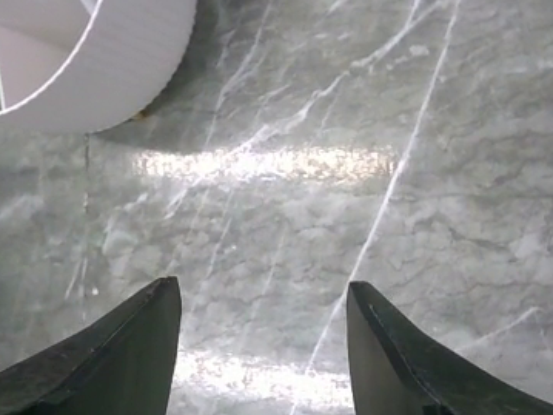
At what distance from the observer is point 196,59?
34.3 cm

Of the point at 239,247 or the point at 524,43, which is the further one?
the point at 239,247

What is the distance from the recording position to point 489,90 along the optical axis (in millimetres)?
285

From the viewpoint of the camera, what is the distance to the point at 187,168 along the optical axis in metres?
0.344

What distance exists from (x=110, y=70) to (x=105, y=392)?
0.215 metres

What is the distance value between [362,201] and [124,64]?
0.436 ft

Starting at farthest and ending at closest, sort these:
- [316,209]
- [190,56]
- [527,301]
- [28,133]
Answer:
[28,133], [190,56], [316,209], [527,301]

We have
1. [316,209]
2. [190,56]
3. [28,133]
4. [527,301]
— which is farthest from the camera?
[28,133]

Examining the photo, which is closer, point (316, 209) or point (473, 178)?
point (473, 178)

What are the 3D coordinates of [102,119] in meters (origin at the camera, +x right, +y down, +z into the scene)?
(-0.090, -0.045, 0.315)

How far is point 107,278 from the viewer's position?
36.4 centimetres

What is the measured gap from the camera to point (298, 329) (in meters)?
0.319

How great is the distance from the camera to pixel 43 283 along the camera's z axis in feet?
1.254

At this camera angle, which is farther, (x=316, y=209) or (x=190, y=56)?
(x=190, y=56)

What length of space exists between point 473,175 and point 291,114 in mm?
98

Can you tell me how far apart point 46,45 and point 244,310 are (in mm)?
169

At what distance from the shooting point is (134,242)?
35.7cm

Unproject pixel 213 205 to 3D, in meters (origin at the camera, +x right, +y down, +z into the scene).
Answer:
(-0.035, -0.001, 0.338)

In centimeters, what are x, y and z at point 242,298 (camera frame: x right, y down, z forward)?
(-1.9, 5.0, 33.1)

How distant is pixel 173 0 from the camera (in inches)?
11.51

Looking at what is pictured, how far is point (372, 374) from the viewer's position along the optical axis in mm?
108

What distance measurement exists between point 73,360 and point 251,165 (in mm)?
242

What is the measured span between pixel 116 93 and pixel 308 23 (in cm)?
10.5
